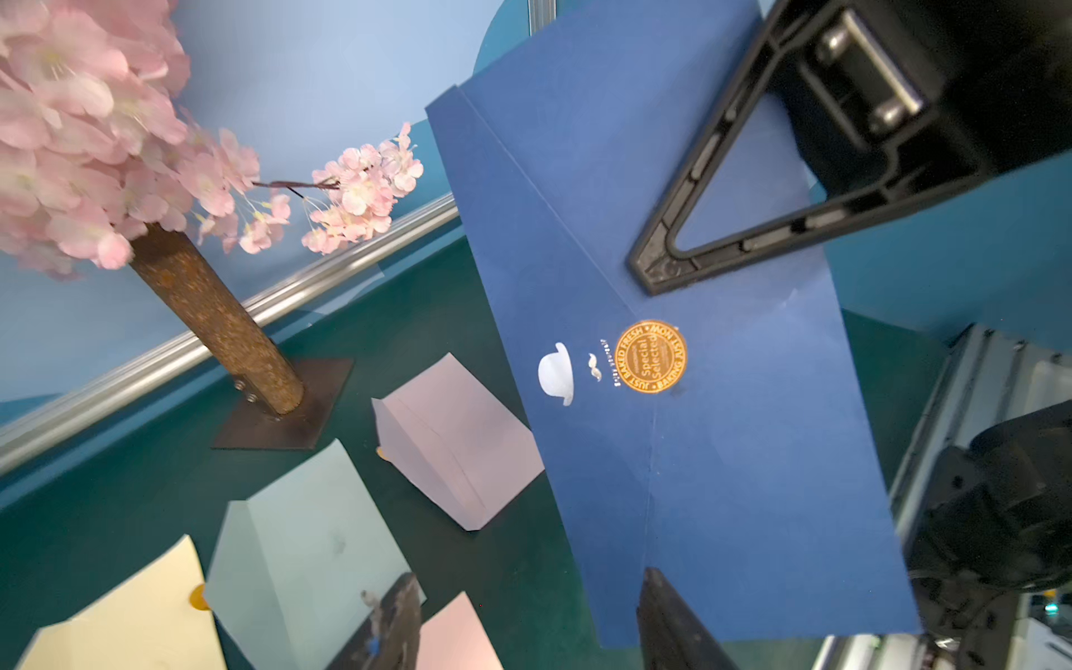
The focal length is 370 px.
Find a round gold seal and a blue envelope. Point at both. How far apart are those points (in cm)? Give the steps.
Round gold seal: pixel (649, 352), depth ≈ 13.3 cm
Blue envelope: pixel (716, 480), depth ≈ 13.2 cm
Offset in the image plane ≈ 4.8 cm
Depth offset = 13.3 - 13.2 = 0.1 cm
Straight-line distance = √(offset in the image plane² + depth offset²) = √(4.8² + 0.1²) = 4.8 cm
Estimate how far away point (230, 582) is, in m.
0.33
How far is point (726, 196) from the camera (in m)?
0.12
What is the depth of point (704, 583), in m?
0.14
